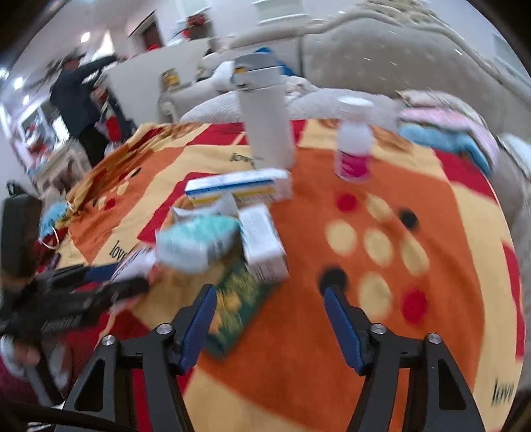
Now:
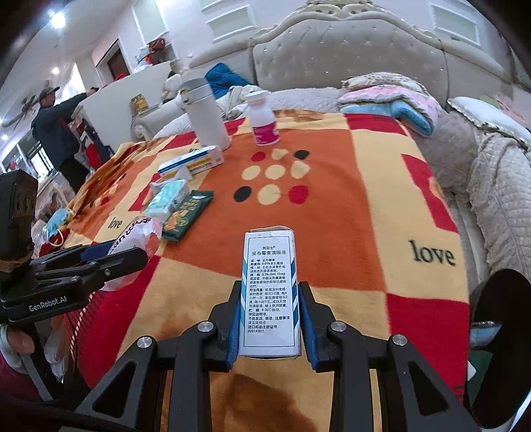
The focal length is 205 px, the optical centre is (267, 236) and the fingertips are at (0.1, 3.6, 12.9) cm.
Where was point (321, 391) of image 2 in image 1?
out of view
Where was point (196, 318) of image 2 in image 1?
out of view
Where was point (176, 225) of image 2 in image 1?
[221, 327]
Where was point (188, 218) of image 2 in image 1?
[242, 317]
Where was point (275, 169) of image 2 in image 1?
[378, 243]
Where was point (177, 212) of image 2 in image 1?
[221, 297]
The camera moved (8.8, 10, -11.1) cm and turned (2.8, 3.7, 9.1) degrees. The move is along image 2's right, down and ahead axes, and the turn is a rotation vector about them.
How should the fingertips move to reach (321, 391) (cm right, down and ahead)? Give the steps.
In image 1: out of view, so can't triangulate
Depth ≈ 10.9 cm
Right of the camera ≈ 3.8 cm
Down from the camera ≈ 10.8 cm
Offset = (right, down, depth) - fingertips = (3.8, 10.8, 10.9) - (0.1, 3.6, 12.9) = (3.7, 7.2, -2.0) cm
If I closed now, would that point be between the fingertips? no
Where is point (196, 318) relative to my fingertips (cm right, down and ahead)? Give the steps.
In image 1: out of view, so can't triangulate
Depth ≈ 17.5 cm
Right of the camera ≈ -6.7 cm
Down from the camera ≈ 7.8 cm
Offset = (right, down, depth) - fingertips = (-6.7, 7.8, 17.5) - (0.1, 3.6, 12.9) = (-6.8, 4.2, 4.6) cm
If I closed now, would that point be between the fingertips? no
